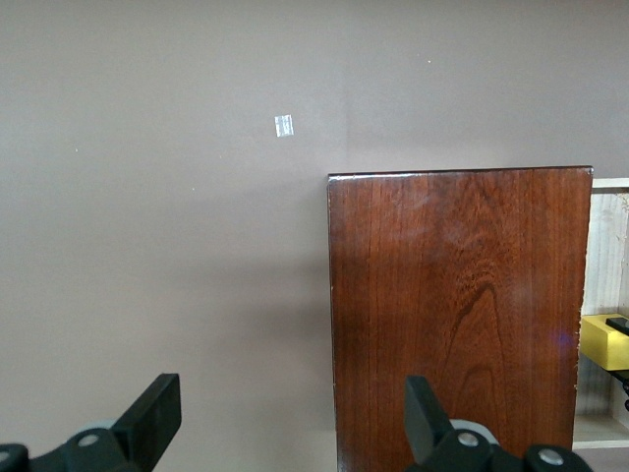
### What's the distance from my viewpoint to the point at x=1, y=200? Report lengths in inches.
22.8 in.

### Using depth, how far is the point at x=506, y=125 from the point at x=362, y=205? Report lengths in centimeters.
Around 33.4 cm, point to point.

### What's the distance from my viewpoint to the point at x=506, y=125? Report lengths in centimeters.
The point at x=506, y=125 sits about 56.1 cm away.

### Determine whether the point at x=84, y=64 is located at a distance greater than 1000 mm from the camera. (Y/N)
N

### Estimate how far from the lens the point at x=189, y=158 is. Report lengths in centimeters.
Close to 56.9 cm.

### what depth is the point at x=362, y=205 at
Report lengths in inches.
That's 14.6 in.

